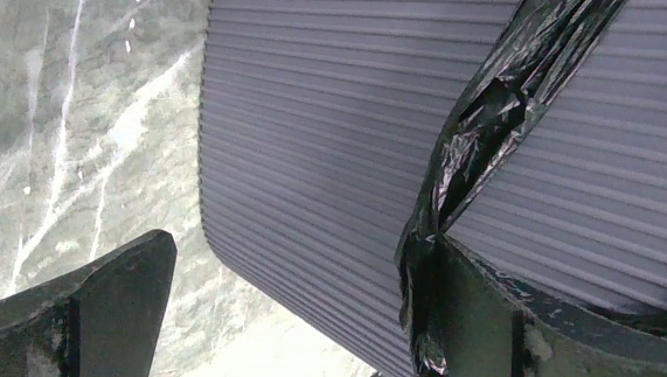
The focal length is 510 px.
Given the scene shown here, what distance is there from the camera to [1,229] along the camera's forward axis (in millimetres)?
180

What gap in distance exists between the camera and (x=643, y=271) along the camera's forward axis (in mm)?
110

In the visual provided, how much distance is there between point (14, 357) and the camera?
0.071m

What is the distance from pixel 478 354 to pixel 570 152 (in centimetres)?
5.3

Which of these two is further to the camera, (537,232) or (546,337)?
(537,232)

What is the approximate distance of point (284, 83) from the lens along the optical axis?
192mm

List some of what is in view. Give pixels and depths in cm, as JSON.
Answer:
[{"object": "bag", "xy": [527, 75], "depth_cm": 12.1}, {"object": "bin", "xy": [352, 75], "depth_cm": 17.2}]

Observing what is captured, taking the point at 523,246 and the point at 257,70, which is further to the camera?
the point at 257,70

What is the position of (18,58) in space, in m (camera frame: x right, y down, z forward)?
(-0.109, -0.045, 0.169)

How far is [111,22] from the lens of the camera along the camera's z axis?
0.191m

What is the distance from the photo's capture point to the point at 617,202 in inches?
4.50

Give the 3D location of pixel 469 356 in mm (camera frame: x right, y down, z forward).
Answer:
(29, 36, 110)

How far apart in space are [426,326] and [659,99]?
77 millimetres

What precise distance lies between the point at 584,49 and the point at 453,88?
0.039 metres

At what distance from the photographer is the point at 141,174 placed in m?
0.219

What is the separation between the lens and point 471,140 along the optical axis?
12.7 cm

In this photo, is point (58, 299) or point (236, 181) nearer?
point (58, 299)

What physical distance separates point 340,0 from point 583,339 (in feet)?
0.459
